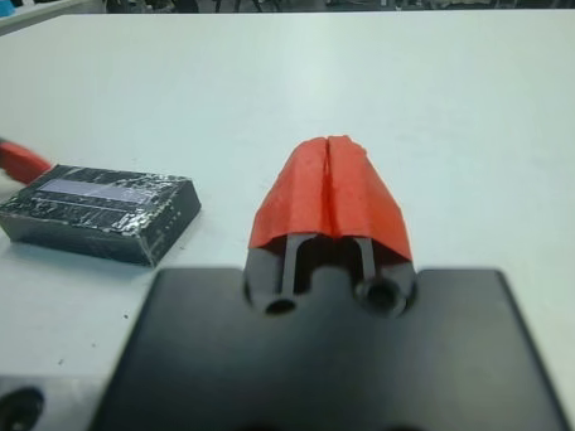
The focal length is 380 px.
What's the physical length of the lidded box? 12.2 centimeters
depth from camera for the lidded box 22.8 centimeters
